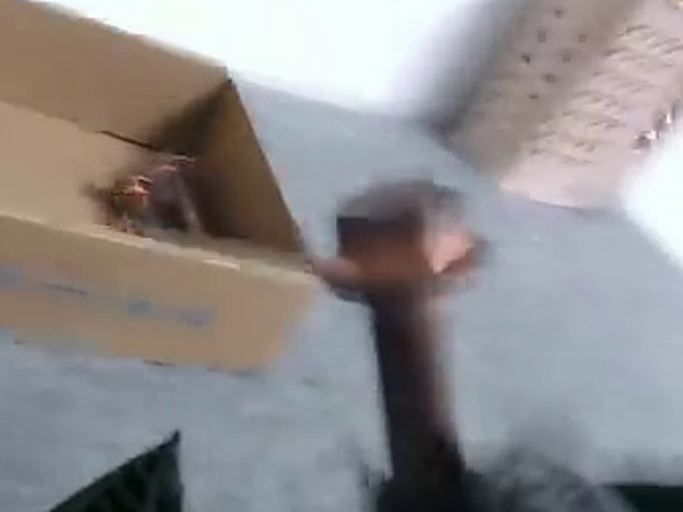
the surface at x=675, y=371 z-depth	532mm
the surface at x=643, y=39 depth	537mm
the surface at x=305, y=71 depth	549mm
distance from the surface at x=305, y=71 to the surface at x=561, y=27	149mm
camera range to the surface at x=561, y=27	555mm
excess range of the surface at x=361, y=186 relative to the surface at x=31, y=67	145mm
